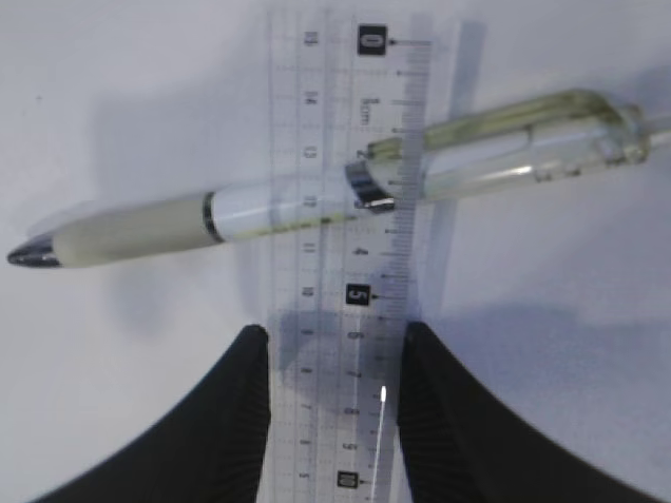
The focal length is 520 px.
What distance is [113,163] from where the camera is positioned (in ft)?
0.392

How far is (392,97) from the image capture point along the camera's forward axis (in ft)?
0.332

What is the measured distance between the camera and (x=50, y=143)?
0.396 feet

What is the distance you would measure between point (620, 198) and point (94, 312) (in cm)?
12.6

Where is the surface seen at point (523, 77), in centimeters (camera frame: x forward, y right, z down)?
(9.8, 3.6, -3.3)

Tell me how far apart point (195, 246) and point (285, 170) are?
0.086 ft

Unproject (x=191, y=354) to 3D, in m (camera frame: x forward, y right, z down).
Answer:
(0.136, -0.037, 0.027)

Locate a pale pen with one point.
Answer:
(312, 204)

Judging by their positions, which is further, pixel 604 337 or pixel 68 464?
pixel 68 464

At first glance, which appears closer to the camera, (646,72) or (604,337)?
(646,72)

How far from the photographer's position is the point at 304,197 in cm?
10.8

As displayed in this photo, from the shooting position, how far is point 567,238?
0.355ft

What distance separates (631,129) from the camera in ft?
0.305

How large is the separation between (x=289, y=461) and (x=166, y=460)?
0.238ft

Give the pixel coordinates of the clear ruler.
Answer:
[345,263]

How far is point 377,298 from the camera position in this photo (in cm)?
11.6

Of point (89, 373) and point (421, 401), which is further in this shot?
point (89, 373)

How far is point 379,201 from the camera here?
0.346ft

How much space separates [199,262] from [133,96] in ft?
0.132
